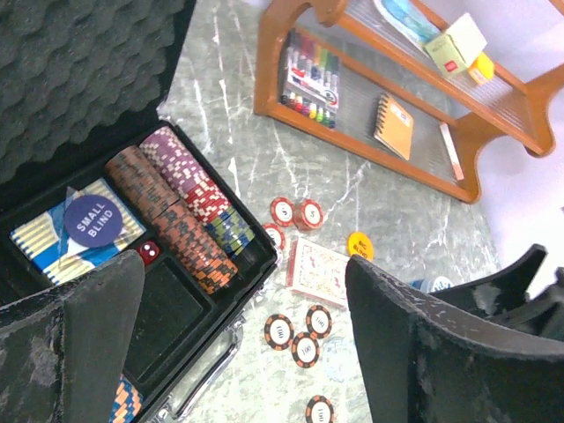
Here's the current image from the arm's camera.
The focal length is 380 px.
From the lens, the surface at [129, 66] is about 31cm away.
By my estimate, the surface at [387, 181] is 65cm from the camera.
Measured point to point, the surface at [142, 158] and the surface at [129, 66] are 8cm apart.
The depth of the surface at [402, 107] is 72cm.
Measured from the camera, the surface at [176, 231] is 36cm away.
When the surface at [142, 158] and the surface at [461, 320] are compared by distance to the camera, the closer is the surface at [461, 320].
As the crow flies, the surface at [461, 320] to the surface at [402, 107] is 70cm.
The depth at the surface at [313, 228] is 50cm.
